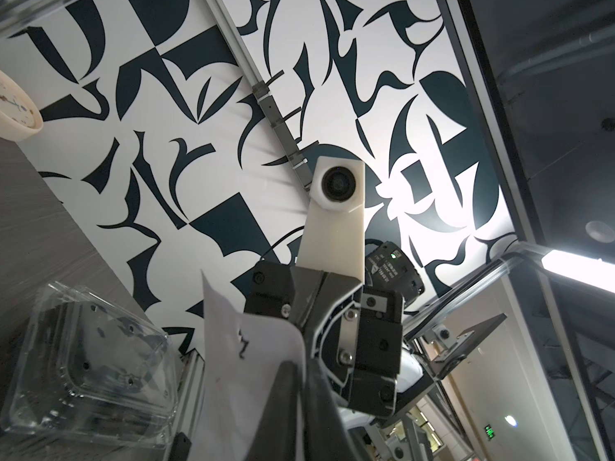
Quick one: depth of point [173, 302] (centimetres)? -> The camera is 65.7 centimetres from point [173, 302].
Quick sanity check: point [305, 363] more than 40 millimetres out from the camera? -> yes
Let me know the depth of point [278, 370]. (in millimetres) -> Point [278, 370] sits about 89 millimetres away.
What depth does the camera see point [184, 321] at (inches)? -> Maybe 26.4 inches.
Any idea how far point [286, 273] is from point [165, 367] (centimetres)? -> Estimated: 35.7 centimetres.
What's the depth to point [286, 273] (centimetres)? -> The depth is 16.6 centimetres.
